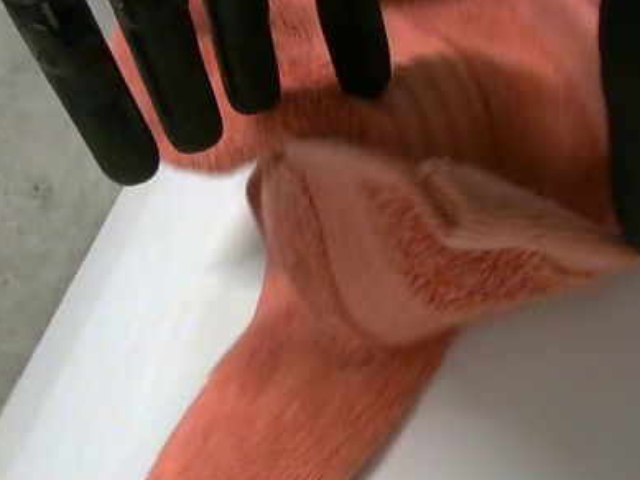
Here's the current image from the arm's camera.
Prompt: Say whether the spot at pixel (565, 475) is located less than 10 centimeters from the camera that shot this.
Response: No

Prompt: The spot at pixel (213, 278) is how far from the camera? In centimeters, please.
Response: 32.9 centimeters

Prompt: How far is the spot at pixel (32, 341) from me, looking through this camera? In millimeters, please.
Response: 645 millimeters

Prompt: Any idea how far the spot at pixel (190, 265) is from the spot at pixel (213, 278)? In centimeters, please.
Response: 4.4 centimeters

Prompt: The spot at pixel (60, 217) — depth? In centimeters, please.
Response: 69.3 centimeters

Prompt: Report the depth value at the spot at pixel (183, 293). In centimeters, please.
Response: 35.2 centimeters

